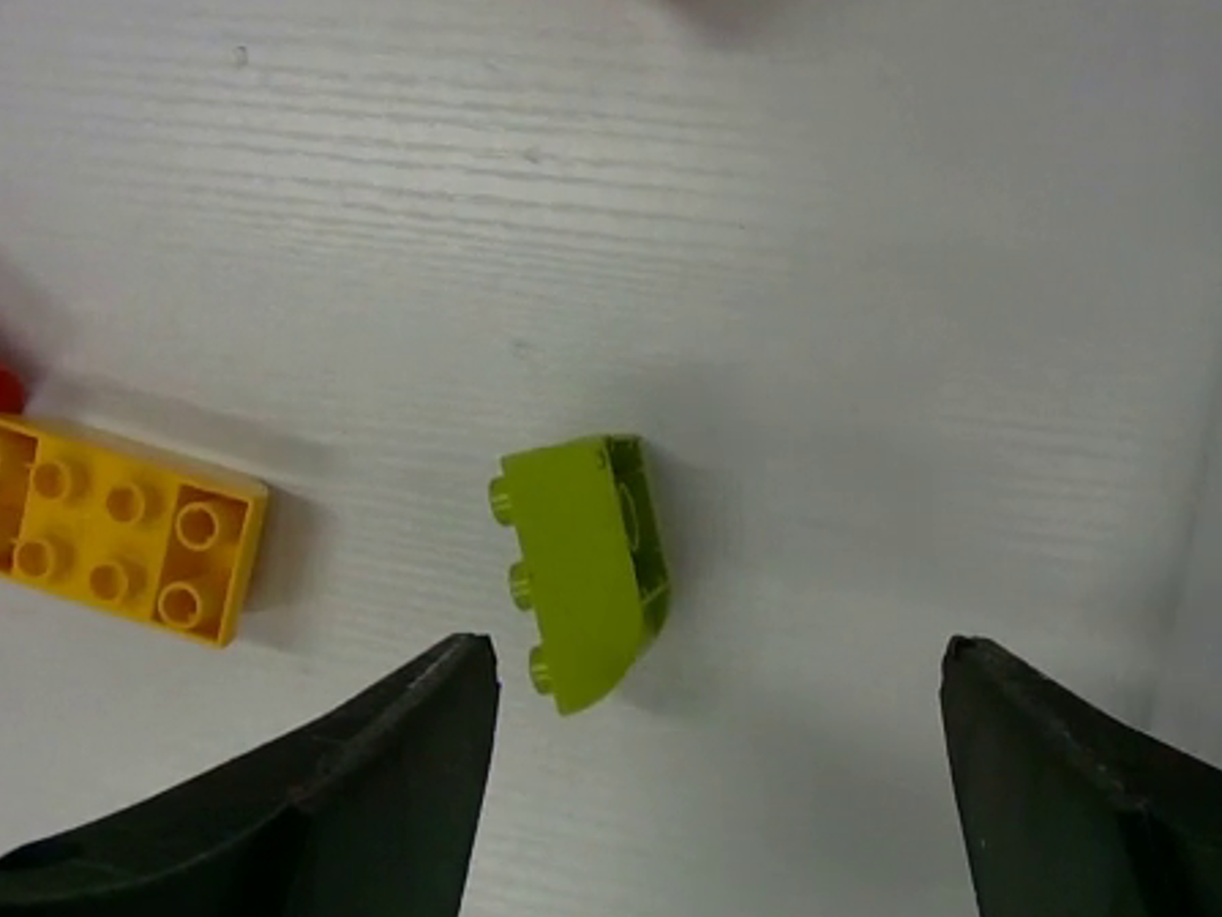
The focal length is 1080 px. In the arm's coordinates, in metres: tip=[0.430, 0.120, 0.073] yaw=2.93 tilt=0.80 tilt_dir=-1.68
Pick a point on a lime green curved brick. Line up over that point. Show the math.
Lime green curved brick: at (593, 574)
Going straight down, the gripper lands at: (755, 594)
Offset right in the picture ≈ -0.025 m
Offset up in the picture ≈ 0.007 m
Picture right, in the arm's axes = (cos(yaw), sin(yaw)) = (cos(2.93), sin(2.93)) = (-0.978, 0.210)
Picture up, in the arm's axes = (-sin(yaw), cos(yaw)) = (-0.210, -0.978)
Move = offset right × picture right + offset up × picture up = -0.025 × (-0.978, 0.210) + 0.007 × (-0.210, -0.978) = (0.023, -0.012) m
New position = tip + move = (0.430, 0.120) + (0.023, -0.012) = (0.453, 0.108) m
Distance to move = √(0.023² + (-0.012)²) = 0.026 m
Already lined up (within 0.02 m)? 0.026 ≥ 0.02, so no
